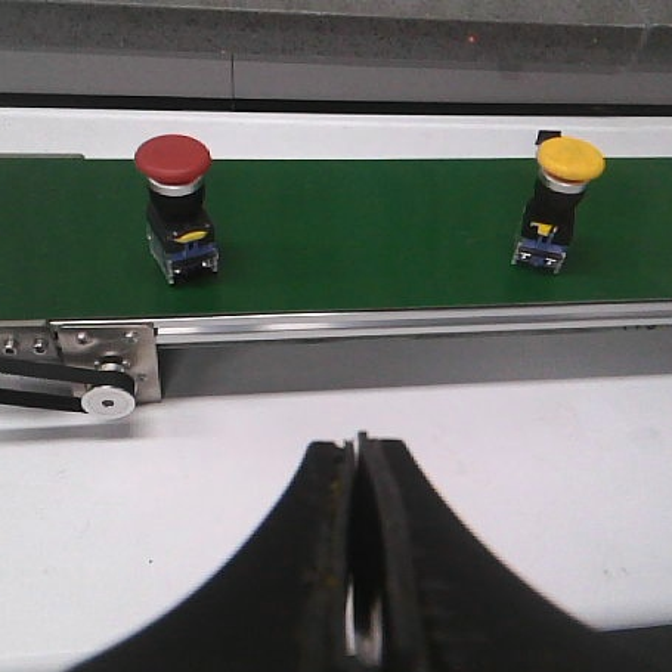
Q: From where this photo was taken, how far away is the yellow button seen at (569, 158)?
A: About 39.8 centimetres.
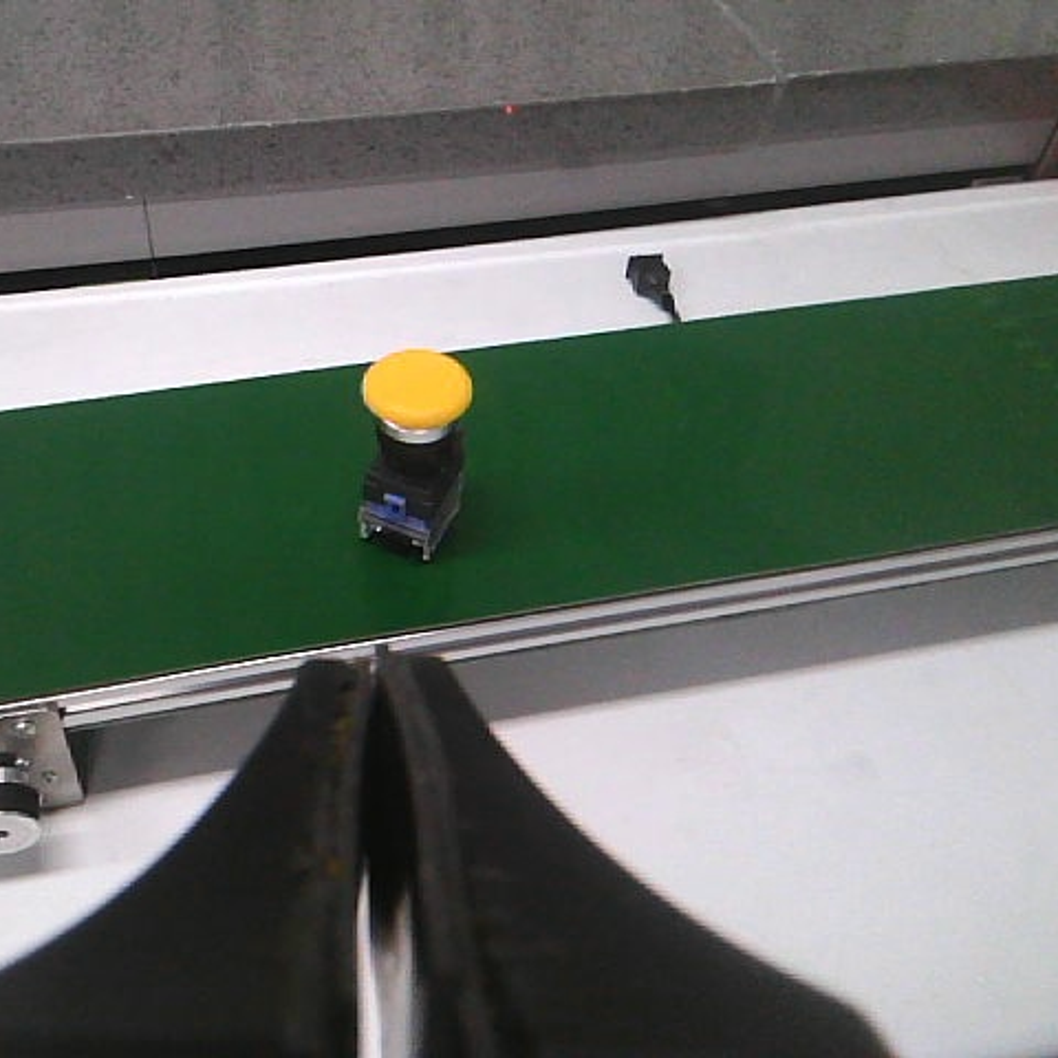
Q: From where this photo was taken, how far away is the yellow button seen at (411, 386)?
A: About 35.5 centimetres.
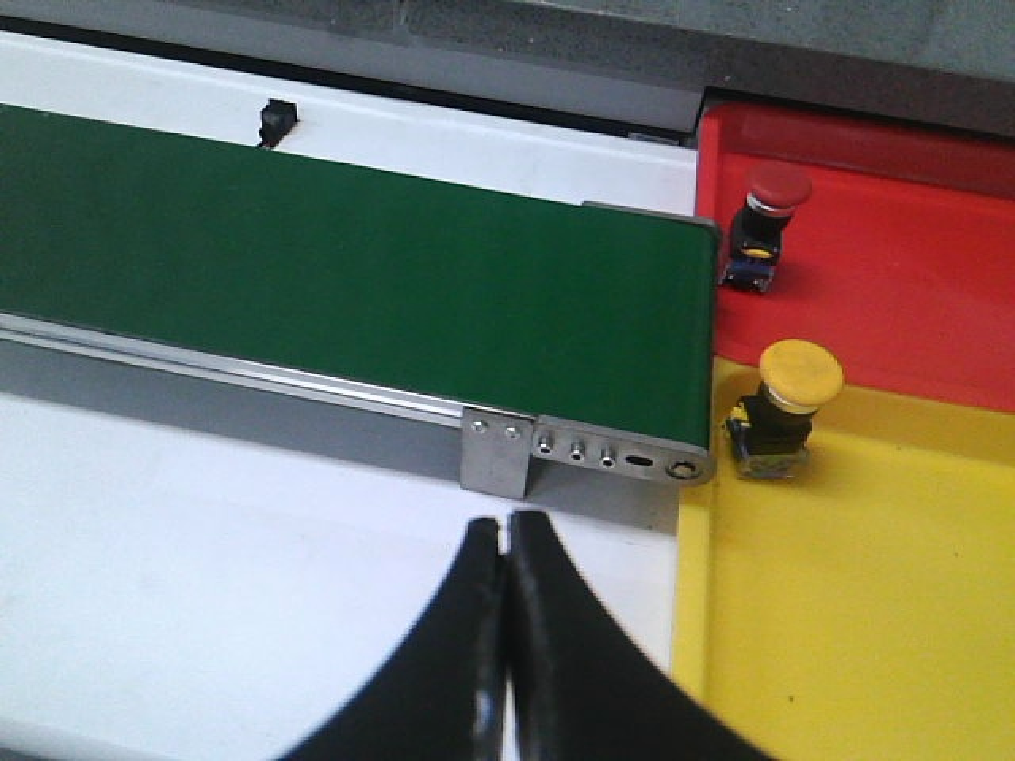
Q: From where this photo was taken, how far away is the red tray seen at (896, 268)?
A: About 51.8 centimetres.
